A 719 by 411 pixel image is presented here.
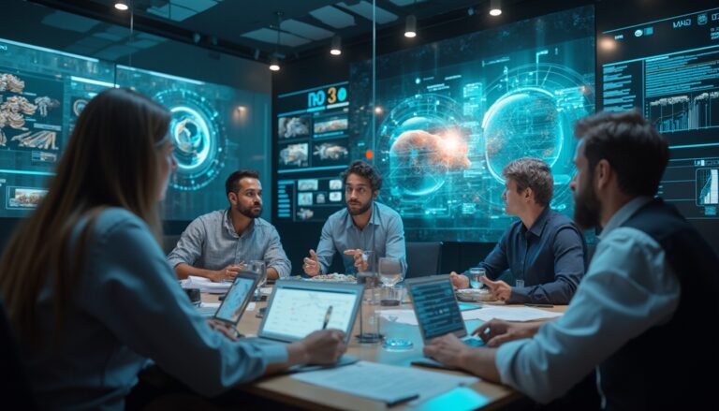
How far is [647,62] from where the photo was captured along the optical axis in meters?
3.88

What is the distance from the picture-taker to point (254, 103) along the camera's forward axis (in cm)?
640

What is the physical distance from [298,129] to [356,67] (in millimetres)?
1020

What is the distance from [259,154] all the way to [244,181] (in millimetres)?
2648

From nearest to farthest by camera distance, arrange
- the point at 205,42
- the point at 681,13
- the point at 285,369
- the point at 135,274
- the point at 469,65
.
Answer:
the point at 135,274 < the point at 285,369 < the point at 681,13 < the point at 469,65 < the point at 205,42

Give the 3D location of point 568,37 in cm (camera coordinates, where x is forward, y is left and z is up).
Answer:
(424, -162, 130)

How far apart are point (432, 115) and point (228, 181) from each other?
203cm

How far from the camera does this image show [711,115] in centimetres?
362

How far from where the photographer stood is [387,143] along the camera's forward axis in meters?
5.34

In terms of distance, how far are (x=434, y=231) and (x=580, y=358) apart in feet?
12.5

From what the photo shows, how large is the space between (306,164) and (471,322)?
14.2ft

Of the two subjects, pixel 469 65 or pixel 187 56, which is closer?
pixel 469 65

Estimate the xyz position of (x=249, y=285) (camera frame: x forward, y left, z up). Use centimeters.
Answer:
(181, 36, -26)

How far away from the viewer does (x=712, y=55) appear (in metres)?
3.61

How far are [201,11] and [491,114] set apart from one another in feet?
9.27

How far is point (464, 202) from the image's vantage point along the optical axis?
478 cm

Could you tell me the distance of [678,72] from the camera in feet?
12.3

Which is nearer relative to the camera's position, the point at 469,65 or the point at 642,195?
the point at 642,195

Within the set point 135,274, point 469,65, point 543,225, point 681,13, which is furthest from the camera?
point 469,65

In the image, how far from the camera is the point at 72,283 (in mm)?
1102

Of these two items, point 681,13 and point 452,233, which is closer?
point 681,13

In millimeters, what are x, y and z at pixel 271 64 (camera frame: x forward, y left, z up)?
(5711, 924, 1476)

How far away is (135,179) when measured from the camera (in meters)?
1.26
